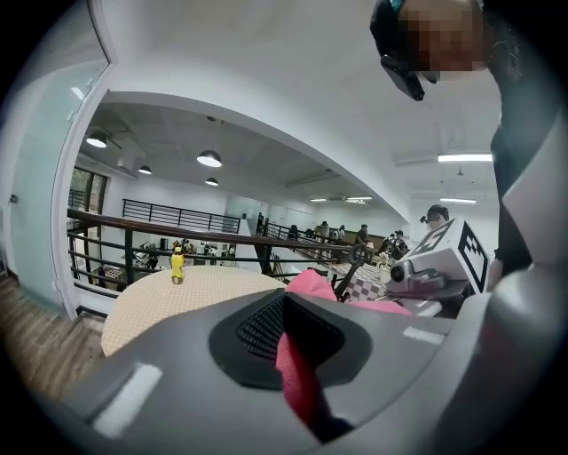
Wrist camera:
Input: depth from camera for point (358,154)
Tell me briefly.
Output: Maybe 2.28 m.
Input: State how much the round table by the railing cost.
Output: Can't tell from the photo
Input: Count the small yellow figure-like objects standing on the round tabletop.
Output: One
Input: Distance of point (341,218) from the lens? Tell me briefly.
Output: Roughly 7.48 m.
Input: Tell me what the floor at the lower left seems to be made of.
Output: Wood or wood-look planks
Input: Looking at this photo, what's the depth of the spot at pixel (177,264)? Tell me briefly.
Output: Around 0.64 m.
